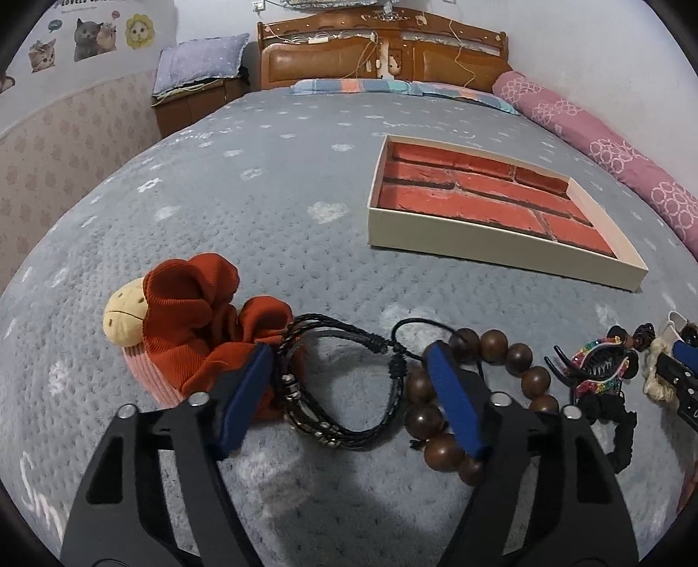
Prompt: How much greater is the camera distance to the surface at 517,115 than to the surface at 460,340? Answer in centimetres. No need to be exact.
Response: 96

Prompt: Which is farther out, the surface at 488,428 or the surface at 345,340?
Response: surface at 345,340

Prompt: For this image, is the surface at 203,408 less than 3 cm away from the camera? Answer yes or no.
Response: No

Prompt: Is the surface at 191,99 nearer the camera than the surface at 409,488, or is it the reverse?
Response: surface at 409,488

Prompt: How far is it from the surface at 460,340 over to the surface at 409,488? Answer in centimetres. No need to be exact.
Response: 9

Prompt: Say how far the surface at 191,99 is from the surface at 345,340. Answer in centimetres. No need to be exact.
Response: 189

